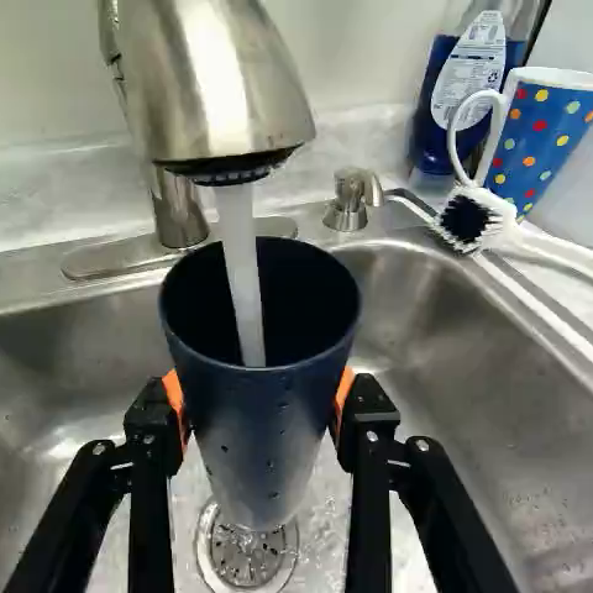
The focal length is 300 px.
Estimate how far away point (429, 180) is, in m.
0.388
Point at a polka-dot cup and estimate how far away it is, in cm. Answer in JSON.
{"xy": [546, 110], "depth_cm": 25.1}
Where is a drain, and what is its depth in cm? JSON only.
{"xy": [239, 559], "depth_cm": 31.3}
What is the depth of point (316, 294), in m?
0.129
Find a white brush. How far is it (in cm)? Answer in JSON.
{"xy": [475, 221], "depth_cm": 28.2}
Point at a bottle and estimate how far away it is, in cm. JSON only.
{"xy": [481, 42], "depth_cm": 28.4}
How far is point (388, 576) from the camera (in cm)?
7.9
